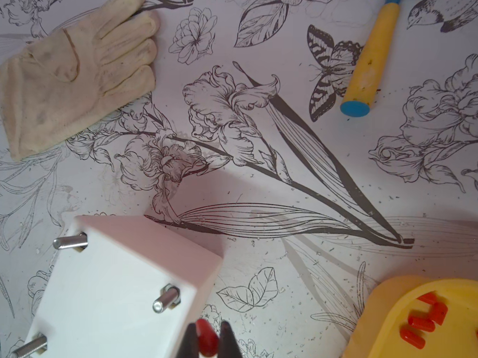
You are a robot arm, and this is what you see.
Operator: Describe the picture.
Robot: A gripper holds a small red piece beside a white box with metal pins, on a floral-patterned surface with a glove, a yellow-handled tool and a yellow container.
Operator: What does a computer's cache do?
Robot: It keeps frequently used data close at hand so it can be accessed faster.
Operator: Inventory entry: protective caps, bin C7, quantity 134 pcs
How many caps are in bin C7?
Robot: Bin C7 holds 134 pcs of protective caps.
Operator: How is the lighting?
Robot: The lighting is soft and rather dim, with a slight purplish tint.
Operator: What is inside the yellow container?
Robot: Small red pieces
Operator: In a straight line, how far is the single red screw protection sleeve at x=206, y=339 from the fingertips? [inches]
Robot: 0.4
